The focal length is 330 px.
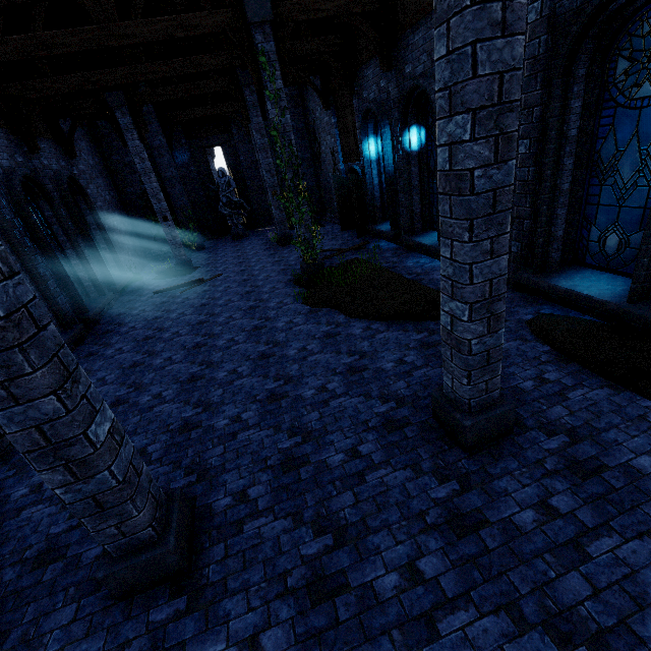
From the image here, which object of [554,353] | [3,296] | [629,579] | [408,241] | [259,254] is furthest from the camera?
[259,254]

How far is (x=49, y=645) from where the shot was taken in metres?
3.03

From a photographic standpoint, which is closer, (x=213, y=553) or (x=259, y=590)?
(x=259, y=590)

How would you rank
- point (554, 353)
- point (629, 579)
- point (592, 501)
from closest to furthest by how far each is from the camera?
point (629, 579) < point (592, 501) < point (554, 353)

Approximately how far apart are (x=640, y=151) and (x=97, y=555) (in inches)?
358

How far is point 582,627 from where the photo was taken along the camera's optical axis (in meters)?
2.47

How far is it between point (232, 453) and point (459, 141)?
4617 mm

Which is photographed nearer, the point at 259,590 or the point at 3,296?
the point at 3,296

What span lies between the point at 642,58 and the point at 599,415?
4.98m

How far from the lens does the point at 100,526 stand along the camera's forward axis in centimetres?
292

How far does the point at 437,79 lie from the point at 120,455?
4.21 metres

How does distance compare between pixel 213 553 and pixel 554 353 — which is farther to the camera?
pixel 554 353

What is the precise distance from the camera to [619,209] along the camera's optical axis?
536 cm

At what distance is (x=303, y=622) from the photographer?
9.27 ft

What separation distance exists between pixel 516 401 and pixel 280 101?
905 centimetres

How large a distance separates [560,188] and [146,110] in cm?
1857

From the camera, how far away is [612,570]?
273 centimetres

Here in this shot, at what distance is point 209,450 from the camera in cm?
485

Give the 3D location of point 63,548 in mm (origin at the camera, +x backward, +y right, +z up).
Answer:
(-3879, -3121, -2661)

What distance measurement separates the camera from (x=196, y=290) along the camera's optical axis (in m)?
12.3

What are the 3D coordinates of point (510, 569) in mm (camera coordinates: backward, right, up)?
(-2873, 1630, -2150)

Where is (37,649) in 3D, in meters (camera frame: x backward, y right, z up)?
(-3.02, -2.68, -3.01)

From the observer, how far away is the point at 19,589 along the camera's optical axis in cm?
355
